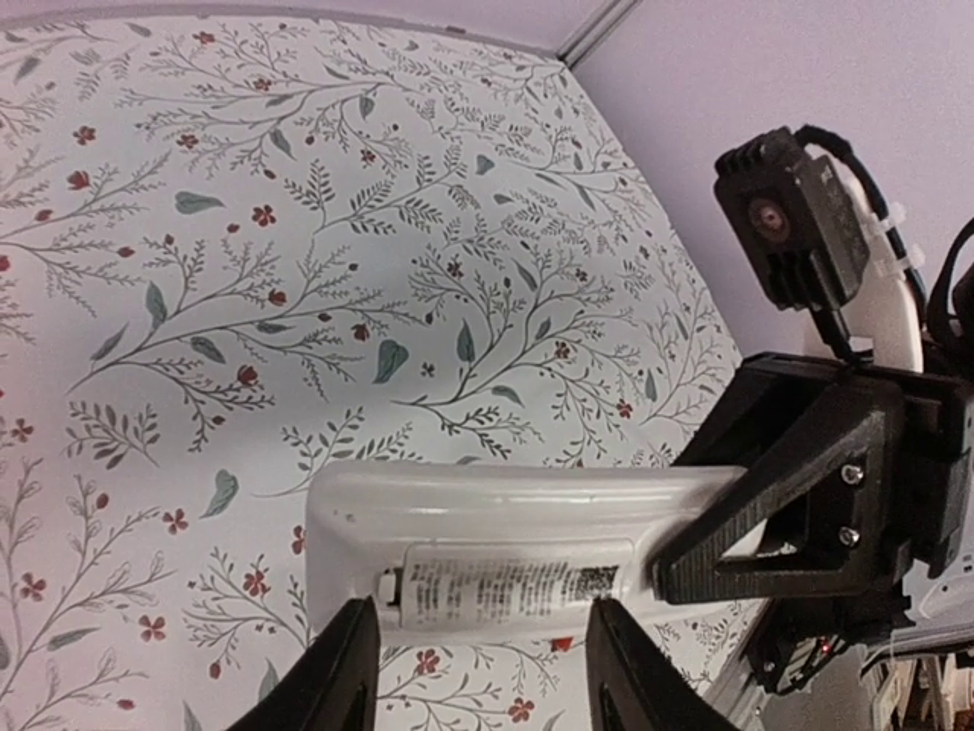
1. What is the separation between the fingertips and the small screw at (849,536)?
Estimated at 11.3 cm.
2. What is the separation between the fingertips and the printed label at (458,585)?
Estimated at 1.6 cm.
